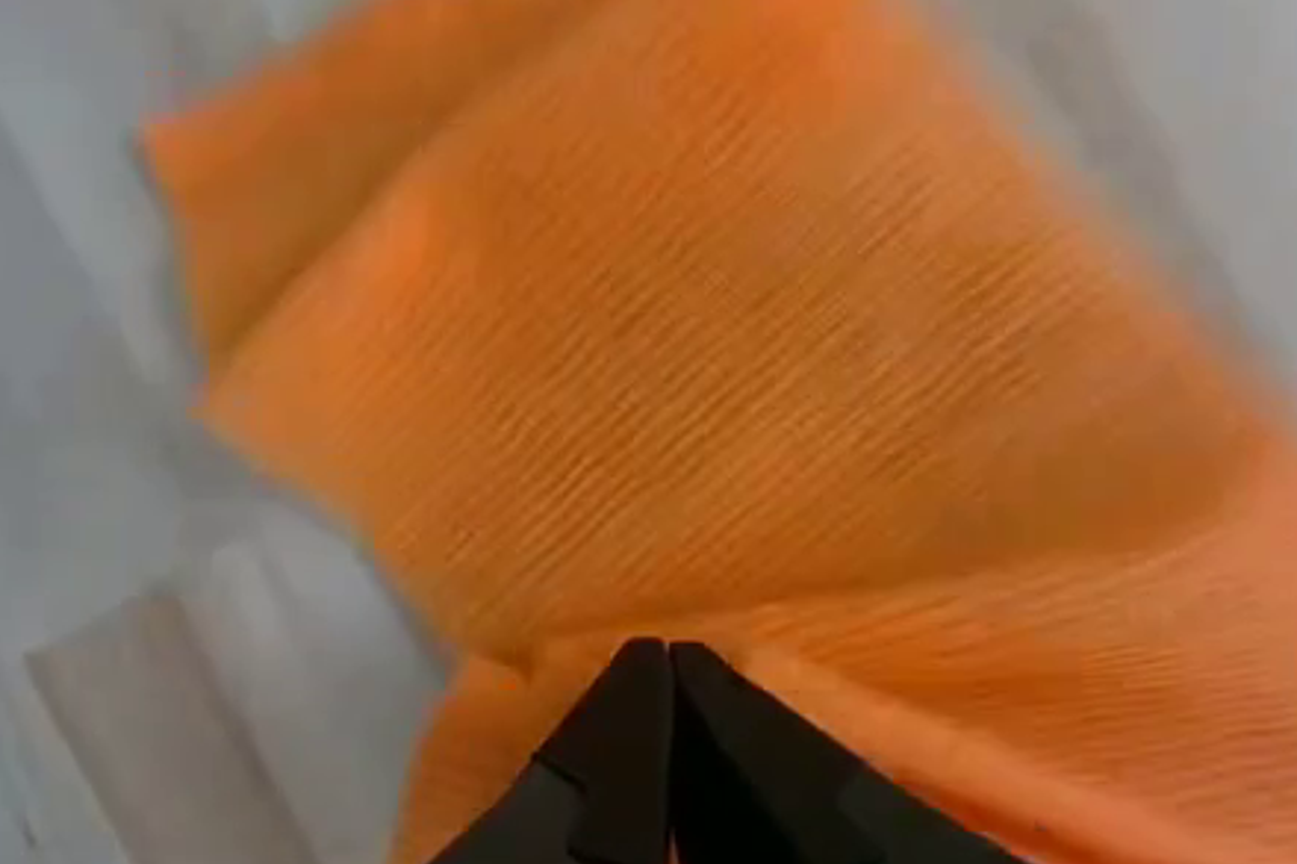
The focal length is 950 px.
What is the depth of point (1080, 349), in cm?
11.8
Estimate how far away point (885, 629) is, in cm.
11.8
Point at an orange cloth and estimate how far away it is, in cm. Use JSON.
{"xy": [703, 352], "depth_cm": 11.9}
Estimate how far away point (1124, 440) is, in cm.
11.8
